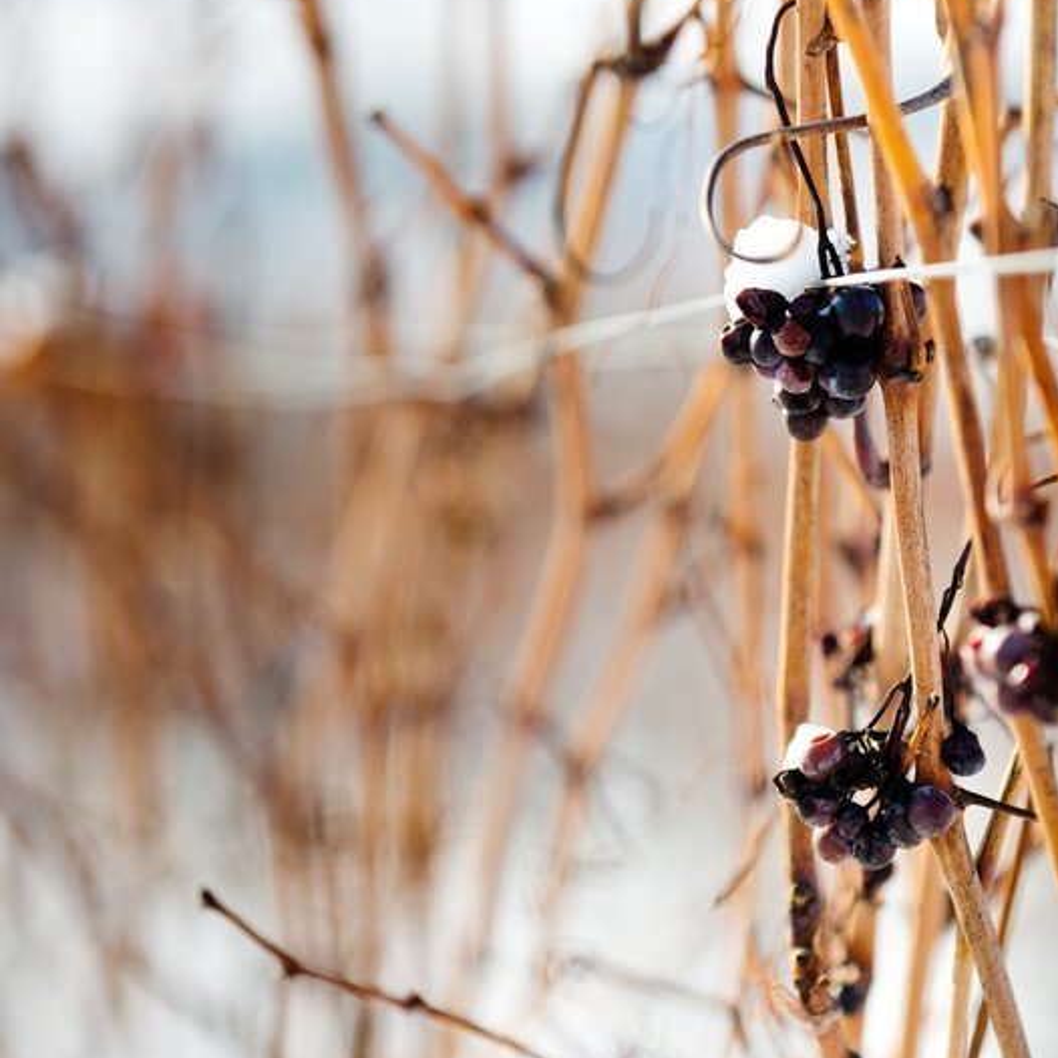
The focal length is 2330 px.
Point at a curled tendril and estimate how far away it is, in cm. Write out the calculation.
Location: (795, 151)
Opposite edges: (775, 15), (831, 276)
Apparent size = sqrt((831 - 775)^2 + (276 - 15)^2) = 267 px
Actual size ≈ 6.6 cm
Depth = focal length * actual size / apparent size = 2330 * 6.6 / 267 = 57.6 cm
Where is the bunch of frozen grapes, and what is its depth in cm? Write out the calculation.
Location: (879, 799)
Opposite edges: (787, 753), (944, 833)
Apparent size = sqrt((944 - 787)^2 + (833 - 753)^2) = 176 px
Actual size ≈ 4.3 cm
Depth = focal length * actual size / apparent size = 2330 * 4.3 / 176 = 56.9 cm
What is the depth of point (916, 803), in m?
0.56
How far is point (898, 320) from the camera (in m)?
0.56
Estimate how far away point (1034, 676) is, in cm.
53.0
